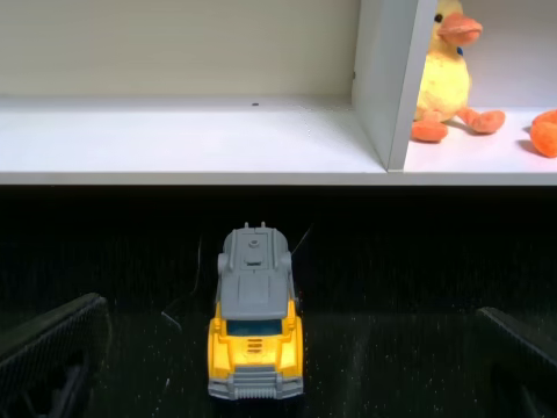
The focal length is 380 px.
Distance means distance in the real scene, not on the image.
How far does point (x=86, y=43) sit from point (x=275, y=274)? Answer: 36.2 centimeters.
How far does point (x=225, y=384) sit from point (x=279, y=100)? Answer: 31.8 centimeters.
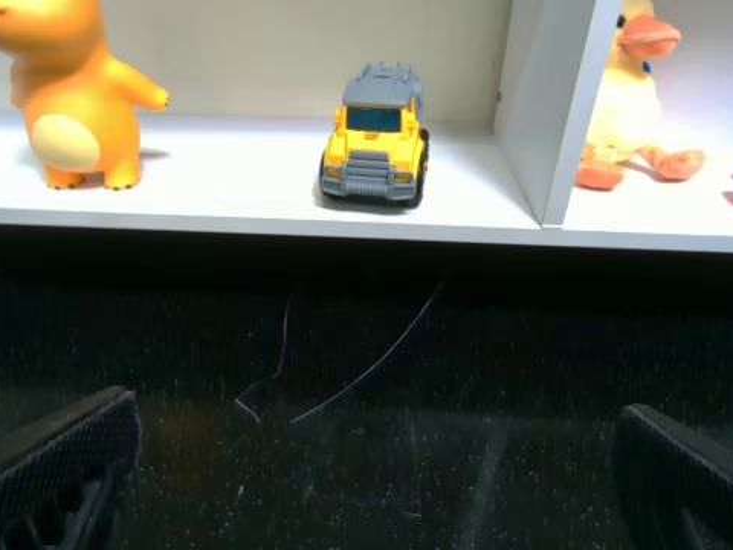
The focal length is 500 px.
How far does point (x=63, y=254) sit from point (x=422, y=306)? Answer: 32.1 centimeters.
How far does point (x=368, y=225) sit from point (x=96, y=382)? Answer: 19.9 centimeters.
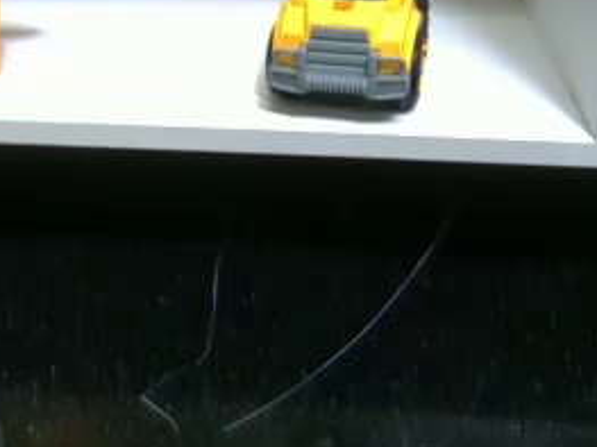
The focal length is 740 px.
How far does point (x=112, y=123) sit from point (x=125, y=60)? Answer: 6.3 centimeters.
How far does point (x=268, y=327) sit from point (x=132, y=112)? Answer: 11.3 centimeters.
